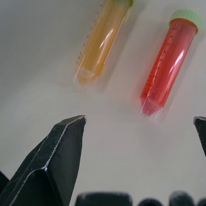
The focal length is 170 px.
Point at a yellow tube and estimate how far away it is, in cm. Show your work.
Location: (101, 39)
Endpoints: (90, 33), (112, 43)
Apparent size = √((112 - 90)² + (43 - 33)²) = 24 px
True size ≈ 2.8 cm
Depth = focal length × true size / apparent size = 170 × 2.8 / 24 = 19.8 cm
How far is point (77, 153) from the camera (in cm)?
8.5
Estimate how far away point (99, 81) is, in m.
0.207
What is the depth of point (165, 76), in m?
0.175
